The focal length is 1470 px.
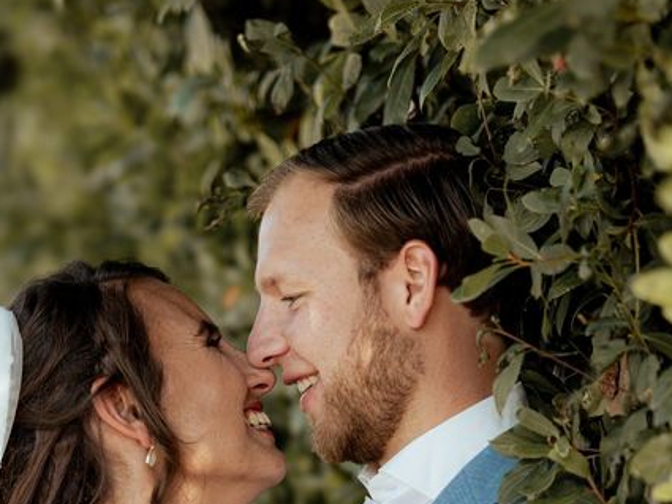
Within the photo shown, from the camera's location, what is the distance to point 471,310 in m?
2.41

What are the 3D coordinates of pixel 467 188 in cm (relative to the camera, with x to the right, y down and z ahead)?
(22, -11, 245)

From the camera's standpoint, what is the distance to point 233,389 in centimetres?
266

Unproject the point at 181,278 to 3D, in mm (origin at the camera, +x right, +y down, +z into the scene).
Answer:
(-467, 81, 4421)

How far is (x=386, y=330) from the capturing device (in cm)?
235

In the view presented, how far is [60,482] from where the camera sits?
8.35ft

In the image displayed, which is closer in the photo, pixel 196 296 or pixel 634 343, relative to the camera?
pixel 634 343

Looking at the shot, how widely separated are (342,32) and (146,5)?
1.52 metres

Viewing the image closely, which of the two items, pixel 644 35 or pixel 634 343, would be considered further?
pixel 634 343

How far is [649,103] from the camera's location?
1.47 metres

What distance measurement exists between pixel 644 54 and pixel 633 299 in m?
0.44

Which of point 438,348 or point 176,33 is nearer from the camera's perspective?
point 438,348

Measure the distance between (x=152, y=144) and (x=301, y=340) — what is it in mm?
2167

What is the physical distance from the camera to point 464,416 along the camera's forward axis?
2325 mm

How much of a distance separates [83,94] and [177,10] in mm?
3096

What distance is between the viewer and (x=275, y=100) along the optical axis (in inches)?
109

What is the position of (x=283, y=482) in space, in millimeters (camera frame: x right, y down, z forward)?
(-137, 604, 3854)

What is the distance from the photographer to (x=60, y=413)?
2.59m

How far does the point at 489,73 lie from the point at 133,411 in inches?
34.9

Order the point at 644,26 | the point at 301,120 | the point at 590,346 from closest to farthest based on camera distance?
the point at 644,26
the point at 590,346
the point at 301,120

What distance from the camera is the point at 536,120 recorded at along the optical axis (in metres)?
1.90

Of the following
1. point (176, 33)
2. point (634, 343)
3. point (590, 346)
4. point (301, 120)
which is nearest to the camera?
point (634, 343)

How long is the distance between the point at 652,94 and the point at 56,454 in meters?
1.46
